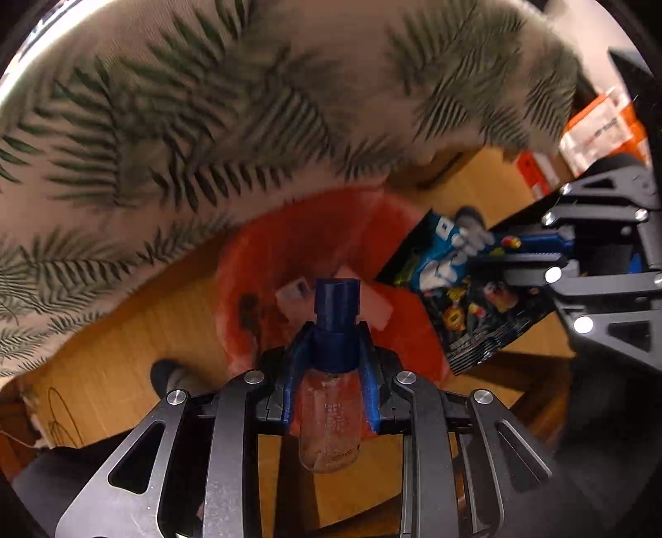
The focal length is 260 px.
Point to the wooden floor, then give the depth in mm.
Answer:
(131, 339), 480 mm

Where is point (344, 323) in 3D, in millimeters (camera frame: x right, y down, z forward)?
(6, 22, 104)

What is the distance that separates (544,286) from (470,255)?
0.043 metres

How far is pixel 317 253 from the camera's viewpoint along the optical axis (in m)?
0.435

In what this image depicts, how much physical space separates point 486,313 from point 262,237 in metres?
0.246

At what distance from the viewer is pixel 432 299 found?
0.433ft

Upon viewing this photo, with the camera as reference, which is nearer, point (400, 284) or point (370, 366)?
point (370, 366)

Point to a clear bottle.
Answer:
[329,417]

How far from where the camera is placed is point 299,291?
1.561ft

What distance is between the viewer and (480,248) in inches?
4.43

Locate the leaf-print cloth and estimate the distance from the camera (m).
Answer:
(187, 124), 0.104 m

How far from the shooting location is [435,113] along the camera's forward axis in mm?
181

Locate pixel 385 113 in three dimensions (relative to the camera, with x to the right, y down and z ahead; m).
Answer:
(0.044, -0.120, 0.166)

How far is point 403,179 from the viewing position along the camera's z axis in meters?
0.615

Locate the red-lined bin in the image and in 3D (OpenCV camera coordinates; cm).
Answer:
(265,264), at (-8.5, -0.7, 33.8)

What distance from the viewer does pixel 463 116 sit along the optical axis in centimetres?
20.1

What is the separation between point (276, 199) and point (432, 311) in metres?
0.174

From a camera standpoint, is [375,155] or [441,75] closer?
[441,75]

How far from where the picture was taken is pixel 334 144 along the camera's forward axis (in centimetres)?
19.1

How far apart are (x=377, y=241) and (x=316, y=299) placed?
0.265 metres
